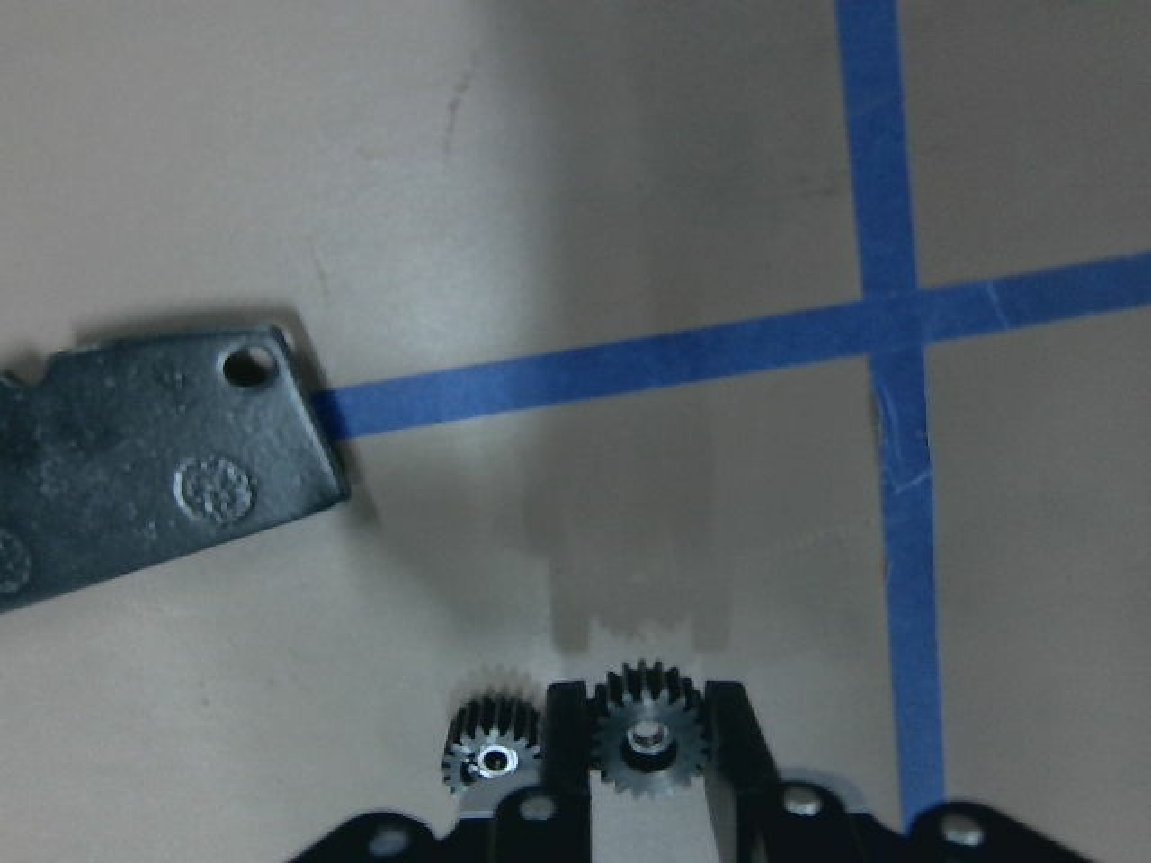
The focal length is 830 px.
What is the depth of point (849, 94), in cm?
14.0
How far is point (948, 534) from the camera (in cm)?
16.4
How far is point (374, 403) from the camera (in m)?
0.154
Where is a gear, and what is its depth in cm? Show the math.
Pixel: (650, 745)
Edges: (650, 667), (650, 793)
Size in pixels = 793 − 667 = 126 px
Real size ≈ 2.2 cm
Distance = focal length × real size ÷ size in pixels = 830 × 2.2 ÷ 126 = 14.5 cm
